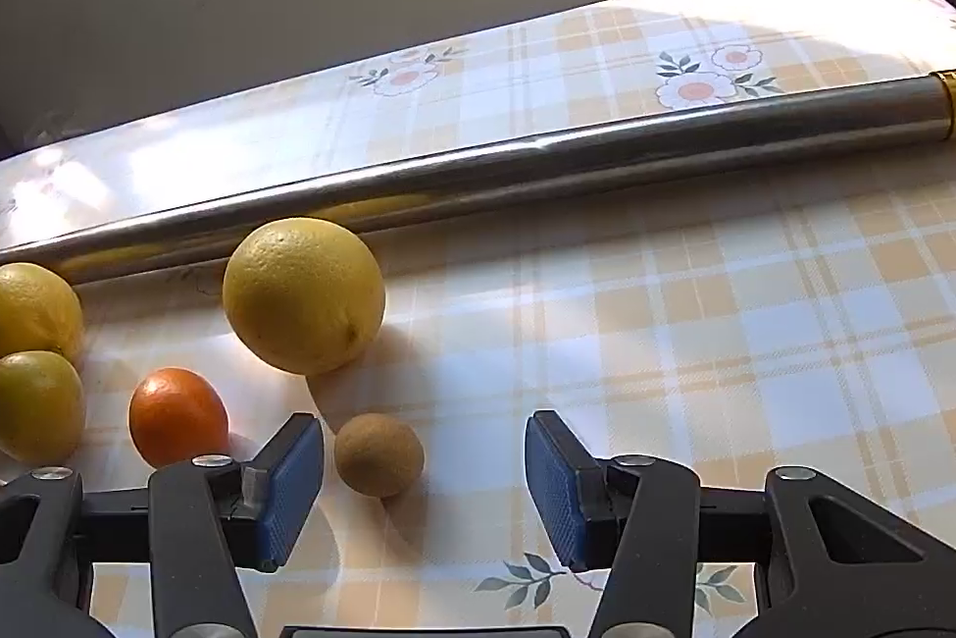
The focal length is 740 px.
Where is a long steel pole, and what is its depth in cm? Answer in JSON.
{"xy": [950, 103], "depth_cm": 24.1}
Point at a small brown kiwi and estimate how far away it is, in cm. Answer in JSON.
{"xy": [378, 458], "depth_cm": 21.1}
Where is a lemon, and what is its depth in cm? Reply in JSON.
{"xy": [302, 285], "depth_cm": 23.9}
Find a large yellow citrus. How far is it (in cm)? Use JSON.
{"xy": [29, 396], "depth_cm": 25.3}
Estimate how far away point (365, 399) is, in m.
0.256
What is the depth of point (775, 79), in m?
0.323
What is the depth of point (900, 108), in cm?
25.0
